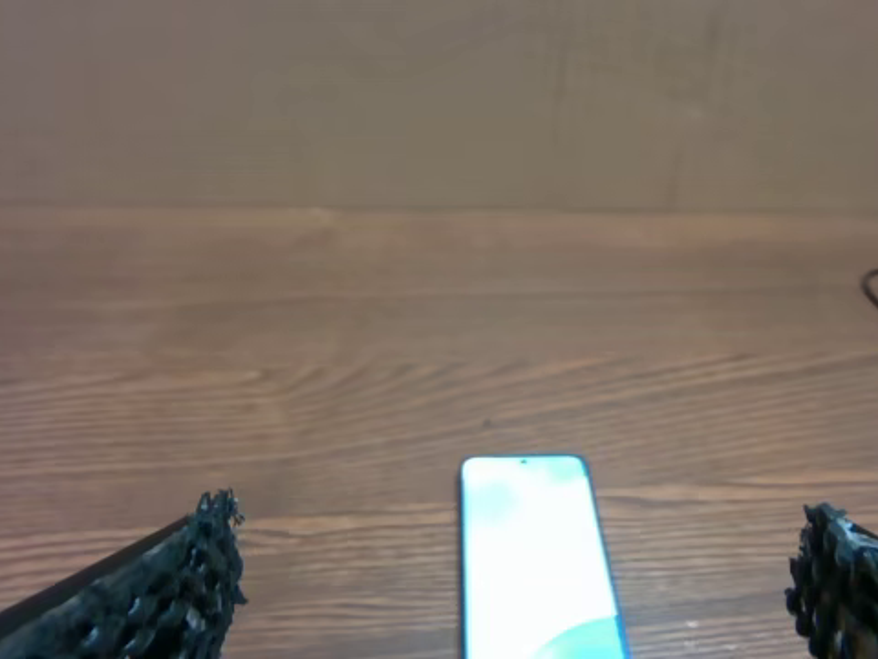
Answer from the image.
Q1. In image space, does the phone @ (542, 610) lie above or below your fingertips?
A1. below

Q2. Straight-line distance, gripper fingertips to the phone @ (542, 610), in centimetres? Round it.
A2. 22 centimetres

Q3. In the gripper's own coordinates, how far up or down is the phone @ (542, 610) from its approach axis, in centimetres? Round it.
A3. 18 centimetres down

